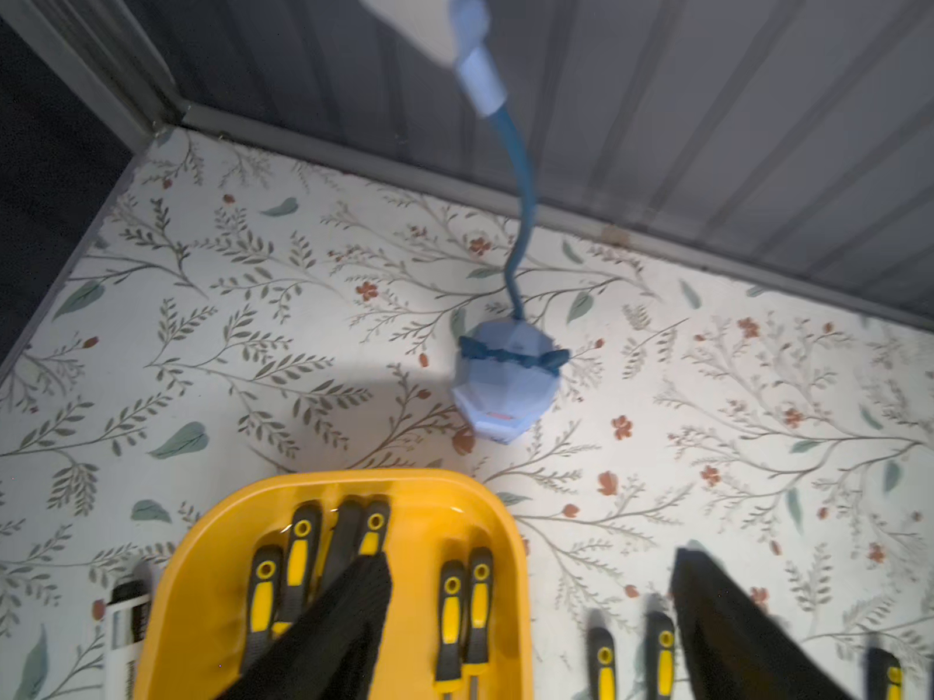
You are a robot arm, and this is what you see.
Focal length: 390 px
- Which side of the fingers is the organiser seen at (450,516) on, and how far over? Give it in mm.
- 48 millimetres left
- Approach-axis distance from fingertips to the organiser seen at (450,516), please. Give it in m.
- Roughly 0.119 metres
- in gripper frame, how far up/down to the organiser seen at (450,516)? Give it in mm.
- 117 millimetres down
